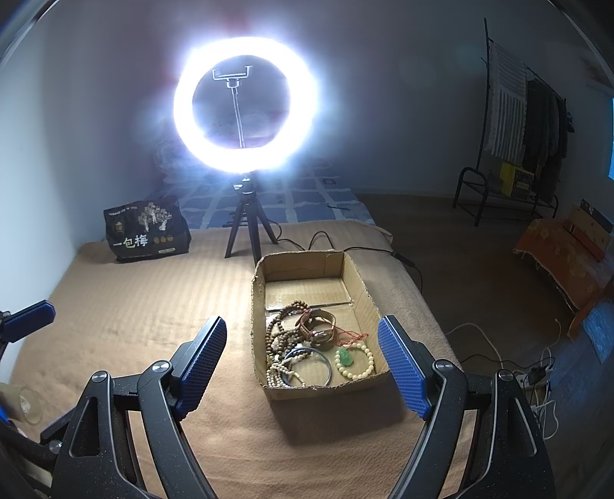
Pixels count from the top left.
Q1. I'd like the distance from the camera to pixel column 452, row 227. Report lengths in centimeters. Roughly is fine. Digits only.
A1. 140

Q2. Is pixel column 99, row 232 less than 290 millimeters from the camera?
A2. No

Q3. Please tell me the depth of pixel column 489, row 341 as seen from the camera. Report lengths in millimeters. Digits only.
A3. 649

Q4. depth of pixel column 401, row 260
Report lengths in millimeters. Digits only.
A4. 560

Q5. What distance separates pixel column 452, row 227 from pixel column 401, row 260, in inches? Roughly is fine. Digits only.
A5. 46

